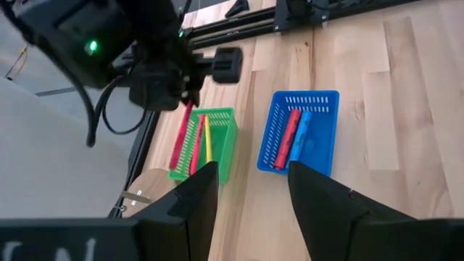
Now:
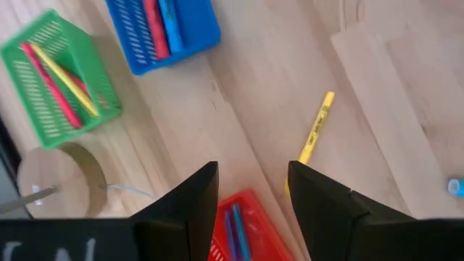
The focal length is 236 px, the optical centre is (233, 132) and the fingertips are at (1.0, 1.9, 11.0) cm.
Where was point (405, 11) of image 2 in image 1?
out of view
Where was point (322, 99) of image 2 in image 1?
out of view
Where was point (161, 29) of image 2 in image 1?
[287, 149]
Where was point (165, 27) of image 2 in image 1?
[290, 150]
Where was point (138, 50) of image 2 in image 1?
[267, 154]
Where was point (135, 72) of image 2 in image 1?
[258, 165]
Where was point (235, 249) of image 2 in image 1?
out of view
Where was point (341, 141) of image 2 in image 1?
out of view
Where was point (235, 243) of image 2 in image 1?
out of view
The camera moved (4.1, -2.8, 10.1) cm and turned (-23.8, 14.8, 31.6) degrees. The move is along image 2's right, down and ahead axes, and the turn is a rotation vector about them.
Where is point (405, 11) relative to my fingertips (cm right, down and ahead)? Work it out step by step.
Same point in image 1: out of view, so can't triangulate
Depth ≈ 24.7 cm
Right of the camera ≈ 18.3 cm
Down from the camera ≈ -12.9 cm
From the fingertips = (right, down, depth) - fingertips = (18.3, -12.9, 24.7) - (1.0, 1.9, 11.0) = (17.3, -14.8, 13.7) cm
If I closed now, would that point be between the fingertips? no
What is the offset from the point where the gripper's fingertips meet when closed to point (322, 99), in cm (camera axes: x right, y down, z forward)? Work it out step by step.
Same point in image 1: out of view, so can't triangulate
Depth ≈ 27.9 cm
Right of the camera = (x - centre x) × depth / focal length = (322 - 233) × 27.9 / 236 = 10.5 cm
Down from the camera = (y - centre y) × depth / focal length = (99 - 132) × 27.9 / 236 = -3.9 cm
From the fingertips = (right, down, depth) - fingertips = (10.5, -3.9, 27.9) - (1.0, 1.9, 11.0) = (9.5, -5.8, 16.9) cm
If I closed now, would that point be between the fingertips? no
